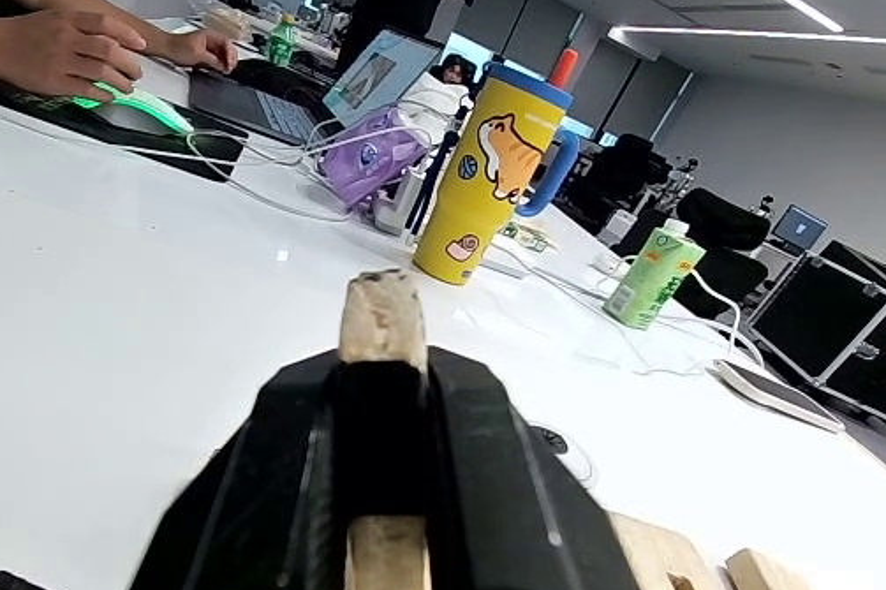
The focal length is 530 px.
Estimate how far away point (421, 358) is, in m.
0.076
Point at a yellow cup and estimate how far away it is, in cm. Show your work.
Location: (516, 117)
Endpoints: (451, 160), (520, 194)
Size in the image = √((520 - 451)² + (194 - 160)²) = 77 px
Actual size ≈ 7.6 cm
Depth = focal length · actual size / size in the image = 530 · 7.6 / 77 = 52.3 cm
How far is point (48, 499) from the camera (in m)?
0.183
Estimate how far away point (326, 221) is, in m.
0.584
